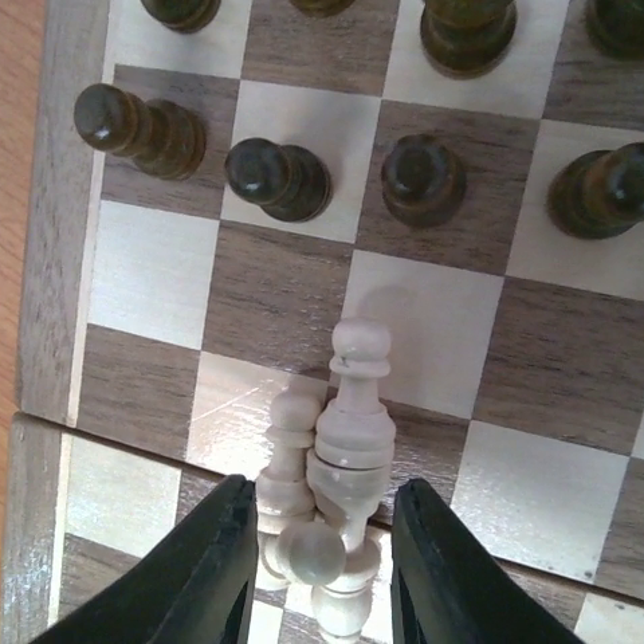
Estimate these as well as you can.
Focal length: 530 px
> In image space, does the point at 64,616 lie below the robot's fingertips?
Yes.
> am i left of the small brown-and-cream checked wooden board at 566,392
Yes.
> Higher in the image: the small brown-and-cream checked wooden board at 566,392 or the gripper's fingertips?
The small brown-and-cream checked wooden board at 566,392 is higher in the image.
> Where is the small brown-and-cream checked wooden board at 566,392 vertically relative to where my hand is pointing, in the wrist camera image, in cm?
1.3 cm up relative to the gripper axis.
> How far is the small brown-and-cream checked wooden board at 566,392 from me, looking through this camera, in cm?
Estimated at 10.3 cm.
